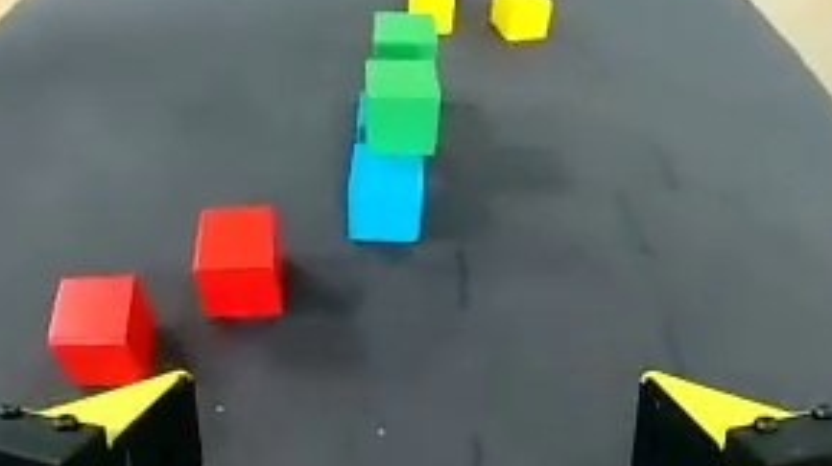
If a robot sorting these two by position mixed up its rule and ordered them right-to-left instead of left-to-right, which comes first, the green cube near [398, 87] or the red cube near [237, 240]?
A) the red cube B) the green cube
B
If something is placed just right of the green cube near [398, 87] in the picture, is it on the side of the green cube near [398, 87] that faces the red cube near [237, 240]?
A) yes B) no
B
